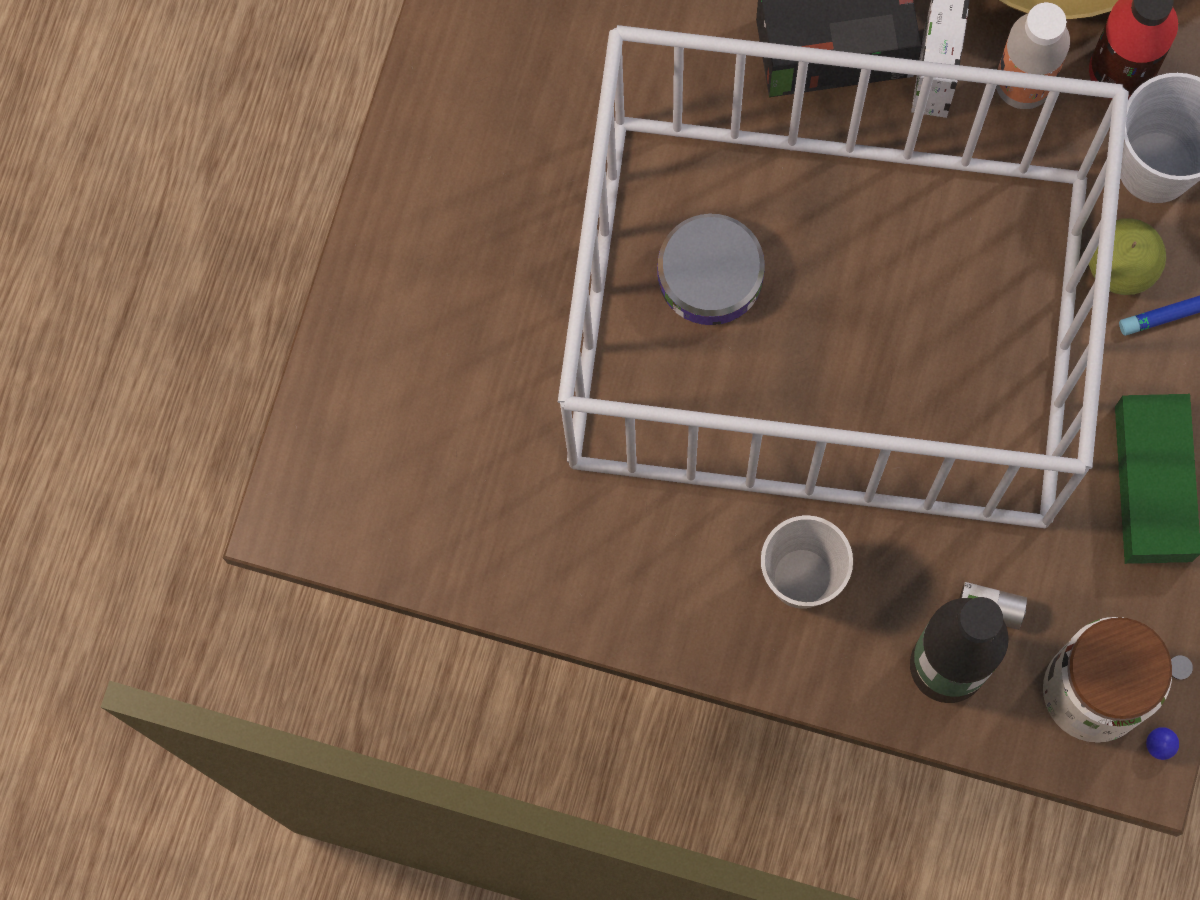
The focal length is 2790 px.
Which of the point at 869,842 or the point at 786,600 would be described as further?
the point at 869,842

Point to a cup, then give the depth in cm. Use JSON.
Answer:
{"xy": [1162, 138], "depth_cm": 226.1}

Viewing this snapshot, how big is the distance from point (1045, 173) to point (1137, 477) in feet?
0.86

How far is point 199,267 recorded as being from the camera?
3181 millimetres

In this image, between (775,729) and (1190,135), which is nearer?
(1190,135)

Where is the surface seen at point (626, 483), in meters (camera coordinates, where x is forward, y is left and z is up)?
(2.212, -0.021, -0.027)

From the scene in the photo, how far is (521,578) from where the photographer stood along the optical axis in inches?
86.51

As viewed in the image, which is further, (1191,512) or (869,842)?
(869,842)

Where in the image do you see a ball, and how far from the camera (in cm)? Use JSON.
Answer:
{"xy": [1162, 743], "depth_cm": 213.4}

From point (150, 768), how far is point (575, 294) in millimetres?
1228

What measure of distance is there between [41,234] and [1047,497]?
56.61 inches

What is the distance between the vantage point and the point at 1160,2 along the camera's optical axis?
2132 millimetres

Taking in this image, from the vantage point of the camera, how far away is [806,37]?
2.21 m

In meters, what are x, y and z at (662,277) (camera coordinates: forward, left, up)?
(2.214, -0.050, 0.137)

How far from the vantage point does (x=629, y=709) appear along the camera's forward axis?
306.1 centimetres

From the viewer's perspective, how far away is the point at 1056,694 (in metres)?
2.10

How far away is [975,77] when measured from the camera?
2.05m

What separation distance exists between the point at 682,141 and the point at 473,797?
60.4 cm

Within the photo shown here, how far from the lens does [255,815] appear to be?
9.988 feet
